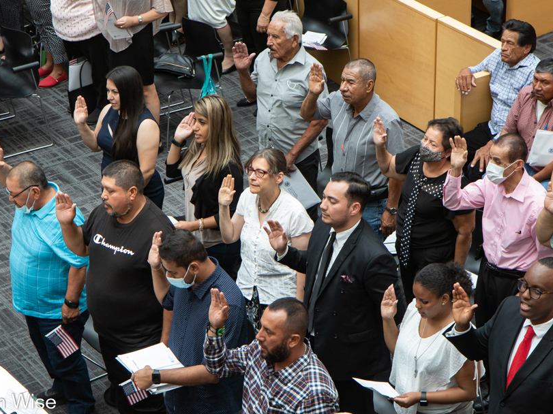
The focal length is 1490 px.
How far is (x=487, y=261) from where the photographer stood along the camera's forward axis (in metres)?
7.96

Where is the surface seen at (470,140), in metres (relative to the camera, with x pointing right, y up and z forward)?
(1.40, 0.48, 10.75)

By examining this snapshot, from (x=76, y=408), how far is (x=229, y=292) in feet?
6.75

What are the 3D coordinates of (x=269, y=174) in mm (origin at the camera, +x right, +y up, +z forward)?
(-35, 167, 7652)

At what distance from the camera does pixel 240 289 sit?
745 cm

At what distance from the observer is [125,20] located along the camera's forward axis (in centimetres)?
1204

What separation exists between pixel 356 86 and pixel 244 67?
2.18 metres

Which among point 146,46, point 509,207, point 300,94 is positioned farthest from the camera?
point 146,46

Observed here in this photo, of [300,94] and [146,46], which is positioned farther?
[146,46]

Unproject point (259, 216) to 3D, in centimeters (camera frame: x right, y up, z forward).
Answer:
(-9, -5, 783)

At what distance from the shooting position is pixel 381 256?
6.81 m

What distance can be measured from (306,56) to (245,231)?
2.74 m

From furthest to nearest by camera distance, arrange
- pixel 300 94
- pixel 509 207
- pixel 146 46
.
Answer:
pixel 146 46 → pixel 300 94 → pixel 509 207

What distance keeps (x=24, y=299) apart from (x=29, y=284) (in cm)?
15

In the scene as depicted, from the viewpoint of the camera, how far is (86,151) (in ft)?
44.5

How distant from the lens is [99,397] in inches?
350

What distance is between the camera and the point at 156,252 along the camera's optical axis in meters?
7.31

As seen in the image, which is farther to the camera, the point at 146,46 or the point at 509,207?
the point at 146,46

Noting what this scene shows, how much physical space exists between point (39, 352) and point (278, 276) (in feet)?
5.56

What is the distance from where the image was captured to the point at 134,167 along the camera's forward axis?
7.92 m

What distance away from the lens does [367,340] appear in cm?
705

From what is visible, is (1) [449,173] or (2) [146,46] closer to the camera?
(1) [449,173]

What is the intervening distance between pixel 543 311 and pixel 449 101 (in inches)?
267
